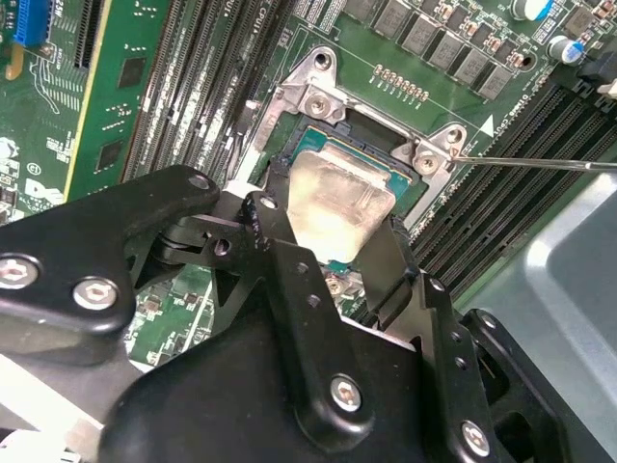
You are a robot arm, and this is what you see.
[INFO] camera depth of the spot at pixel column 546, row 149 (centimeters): 14.4
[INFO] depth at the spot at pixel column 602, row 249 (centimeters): 14.5
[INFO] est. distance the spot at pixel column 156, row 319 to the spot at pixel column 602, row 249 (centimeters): 20.2
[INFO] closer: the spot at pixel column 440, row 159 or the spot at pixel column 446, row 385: spot at pixel column 446, row 385
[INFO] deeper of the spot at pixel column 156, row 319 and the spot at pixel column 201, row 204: spot at pixel column 156, row 319
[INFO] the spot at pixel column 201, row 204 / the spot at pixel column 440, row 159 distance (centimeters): 9.0
